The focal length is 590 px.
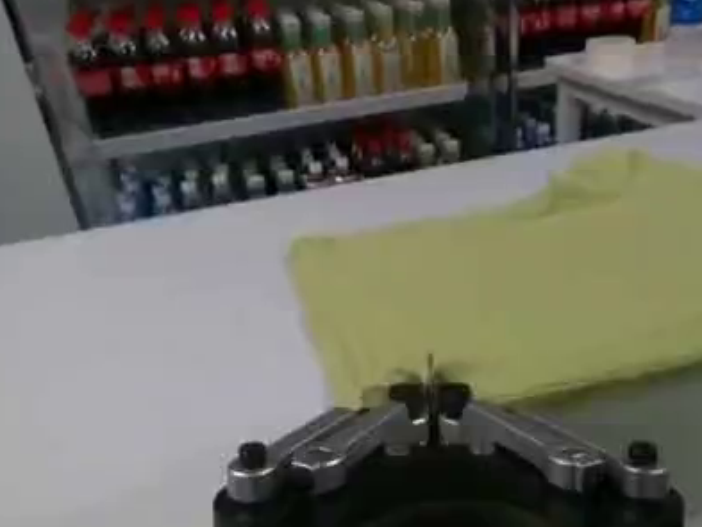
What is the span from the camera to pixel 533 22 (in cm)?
141.0

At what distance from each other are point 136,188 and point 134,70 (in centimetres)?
32.2

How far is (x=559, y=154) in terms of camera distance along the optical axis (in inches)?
28.29

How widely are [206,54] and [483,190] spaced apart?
86.4 centimetres

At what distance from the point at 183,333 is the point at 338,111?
3.247 ft

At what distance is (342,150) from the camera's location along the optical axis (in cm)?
153.8

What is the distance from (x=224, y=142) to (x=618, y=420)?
1.391 meters

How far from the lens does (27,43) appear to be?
1.113 m

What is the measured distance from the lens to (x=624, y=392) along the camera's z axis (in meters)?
0.346

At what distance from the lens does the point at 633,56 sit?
3.824 ft

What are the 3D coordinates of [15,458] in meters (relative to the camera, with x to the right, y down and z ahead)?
(-0.200, 0.116, 0.369)

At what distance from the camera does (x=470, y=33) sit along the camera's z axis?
134.9 centimetres

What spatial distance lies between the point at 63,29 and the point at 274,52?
1.467ft

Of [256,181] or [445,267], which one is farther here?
[256,181]

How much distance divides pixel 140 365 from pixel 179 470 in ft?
0.393

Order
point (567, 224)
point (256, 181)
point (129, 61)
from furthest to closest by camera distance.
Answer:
point (256, 181) → point (129, 61) → point (567, 224)

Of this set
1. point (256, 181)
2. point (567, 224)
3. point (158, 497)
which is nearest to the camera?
point (158, 497)

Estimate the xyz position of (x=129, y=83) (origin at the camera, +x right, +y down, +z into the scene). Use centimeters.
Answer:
(-46.5, -38.1, 126.4)

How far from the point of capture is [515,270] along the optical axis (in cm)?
47.0

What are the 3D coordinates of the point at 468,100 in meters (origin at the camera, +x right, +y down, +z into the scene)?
(0.294, -0.405, 1.440)

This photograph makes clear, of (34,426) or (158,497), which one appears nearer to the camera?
(158,497)

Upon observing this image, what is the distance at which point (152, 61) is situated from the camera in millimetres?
1264

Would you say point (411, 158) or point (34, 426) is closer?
point (34, 426)
